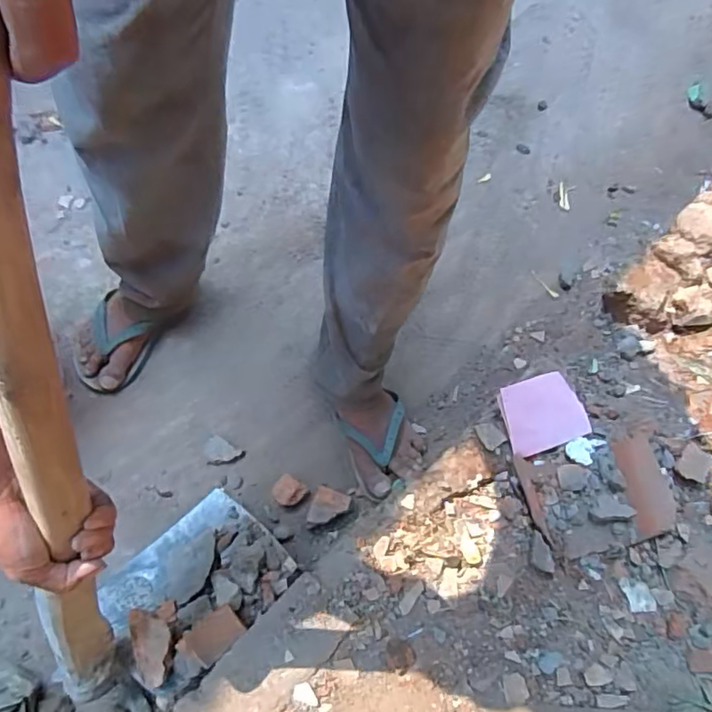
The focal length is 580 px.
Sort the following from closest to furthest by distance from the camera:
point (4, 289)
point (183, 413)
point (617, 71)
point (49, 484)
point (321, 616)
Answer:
1. point (4, 289)
2. point (49, 484)
3. point (321, 616)
4. point (183, 413)
5. point (617, 71)

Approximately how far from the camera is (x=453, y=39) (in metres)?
0.459

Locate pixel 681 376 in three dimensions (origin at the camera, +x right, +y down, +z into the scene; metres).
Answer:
(0.493, 0.036, 0.863)

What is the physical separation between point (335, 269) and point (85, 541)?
44.4 centimetres

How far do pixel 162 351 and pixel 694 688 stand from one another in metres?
0.873

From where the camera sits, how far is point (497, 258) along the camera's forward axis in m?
1.101

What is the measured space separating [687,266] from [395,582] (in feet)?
2.195

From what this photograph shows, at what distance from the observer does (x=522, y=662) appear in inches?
24.87

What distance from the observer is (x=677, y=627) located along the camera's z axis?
655mm

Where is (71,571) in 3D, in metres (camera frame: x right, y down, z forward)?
(-0.215, 0.166, 0.430)

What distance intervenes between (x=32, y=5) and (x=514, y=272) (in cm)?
97.1

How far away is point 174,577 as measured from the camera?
69.8 centimetres

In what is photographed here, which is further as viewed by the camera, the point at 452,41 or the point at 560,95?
the point at 560,95

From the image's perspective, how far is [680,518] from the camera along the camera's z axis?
0.734 metres

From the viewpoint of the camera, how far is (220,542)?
71.0 cm

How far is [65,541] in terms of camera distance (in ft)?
1.382

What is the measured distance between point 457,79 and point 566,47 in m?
1.128

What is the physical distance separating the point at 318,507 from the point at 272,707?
0.267 meters

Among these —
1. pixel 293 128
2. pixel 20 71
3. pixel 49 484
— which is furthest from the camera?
pixel 293 128

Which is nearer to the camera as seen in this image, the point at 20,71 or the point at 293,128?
the point at 20,71

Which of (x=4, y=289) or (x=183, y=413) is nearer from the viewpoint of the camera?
(x=4, y=289)

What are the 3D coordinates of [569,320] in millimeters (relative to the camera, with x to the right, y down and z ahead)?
(374, -54, 1014)

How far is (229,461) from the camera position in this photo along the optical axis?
34.12 inches
